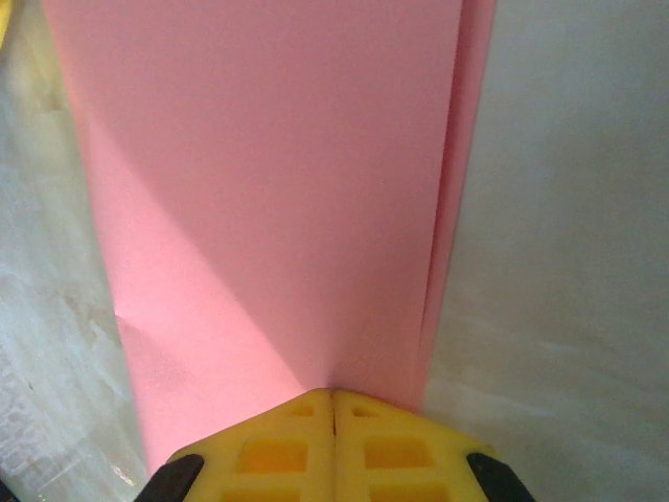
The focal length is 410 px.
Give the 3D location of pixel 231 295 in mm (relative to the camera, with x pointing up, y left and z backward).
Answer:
(-9, 24, -98)

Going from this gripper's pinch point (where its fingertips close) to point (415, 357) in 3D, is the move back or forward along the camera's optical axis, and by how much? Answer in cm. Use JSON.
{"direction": "back", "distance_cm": 1.8}

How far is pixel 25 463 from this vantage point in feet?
1.018

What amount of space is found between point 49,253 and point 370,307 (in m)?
0.137

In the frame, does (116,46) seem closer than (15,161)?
Yes

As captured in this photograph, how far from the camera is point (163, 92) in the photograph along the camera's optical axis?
87mm

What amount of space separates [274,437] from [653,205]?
6.4cm

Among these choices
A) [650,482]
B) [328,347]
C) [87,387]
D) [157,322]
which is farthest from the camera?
[87,387]

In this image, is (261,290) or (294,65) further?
(261,290)

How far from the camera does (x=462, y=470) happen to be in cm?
5.9

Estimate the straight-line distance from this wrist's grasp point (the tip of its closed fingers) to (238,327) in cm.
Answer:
3.1

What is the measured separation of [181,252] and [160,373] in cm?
5.3

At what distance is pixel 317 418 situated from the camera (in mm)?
75

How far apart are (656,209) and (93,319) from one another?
0.543 ft

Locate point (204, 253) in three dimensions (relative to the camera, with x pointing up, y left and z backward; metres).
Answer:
(0.000, 0.031, -0.098)

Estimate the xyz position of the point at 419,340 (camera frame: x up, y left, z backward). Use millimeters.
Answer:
(-15, -15, -73)

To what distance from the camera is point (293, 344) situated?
91 mm

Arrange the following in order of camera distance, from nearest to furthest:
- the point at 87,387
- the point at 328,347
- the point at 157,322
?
the point at 328,347
the point at 157,322
the point at 87,387

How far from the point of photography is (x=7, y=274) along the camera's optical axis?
186 mm

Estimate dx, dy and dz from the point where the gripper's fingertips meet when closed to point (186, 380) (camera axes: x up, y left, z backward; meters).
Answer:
(-0.003, 0.046, -0.031)

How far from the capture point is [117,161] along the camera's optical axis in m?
0.106

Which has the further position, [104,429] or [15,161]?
[104,429]

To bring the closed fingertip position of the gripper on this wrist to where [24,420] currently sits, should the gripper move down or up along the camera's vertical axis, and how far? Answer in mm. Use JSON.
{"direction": "down", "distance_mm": 72}

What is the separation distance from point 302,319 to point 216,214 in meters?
0.030

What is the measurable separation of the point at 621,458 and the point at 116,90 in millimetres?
122

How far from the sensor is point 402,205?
65 millimetres

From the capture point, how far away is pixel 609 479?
2.49 inches
